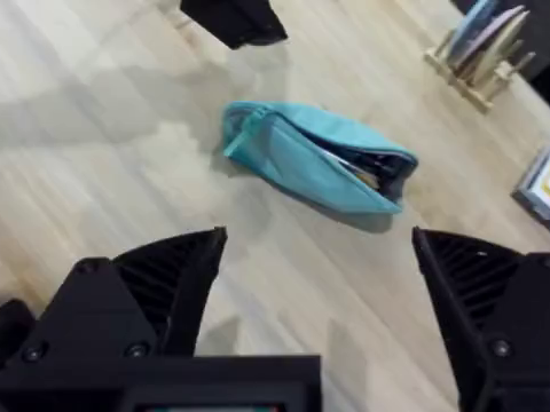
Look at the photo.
- Estimate the distance from the camera to pixel [419, 339]. [centimetres] Reply in plain English.
- The camera sees pixel [419, 339] at a depth of 49.0 cm.
- depth of pixel [442, 101]
[centimetres] Reply in plain English.
- The distance from the camera to pixel [442, 101] comes out to 59.7 cm.
- Camera-to-pixel [65, 133] range? [centimetres] Reply in plain English.
- Pixel [65, 133] appears at a camera distance of 50.0 cm.
- Depth estimate for pixel [26, 94], please. [centimetres] Reply in plain English.
- The picture puts pixel [26, 94] at a depth of 50.6 cm.
